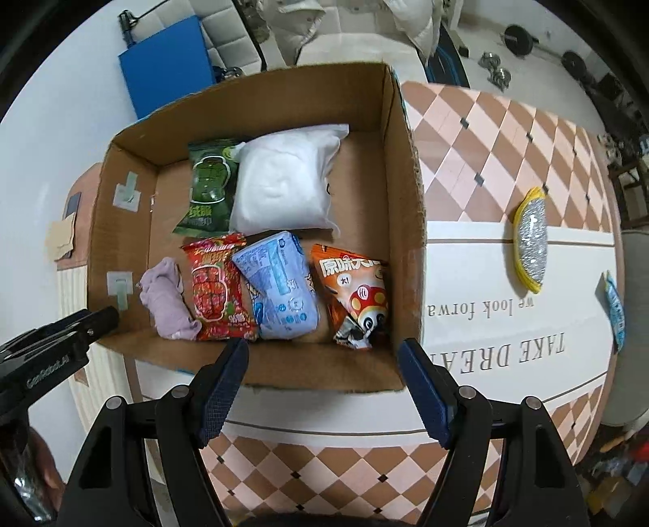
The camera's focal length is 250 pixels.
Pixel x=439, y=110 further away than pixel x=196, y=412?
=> yep
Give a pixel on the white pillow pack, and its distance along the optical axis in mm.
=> x=283, y=182, 207mm
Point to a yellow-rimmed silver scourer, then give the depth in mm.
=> x=531, y=239, 206mm
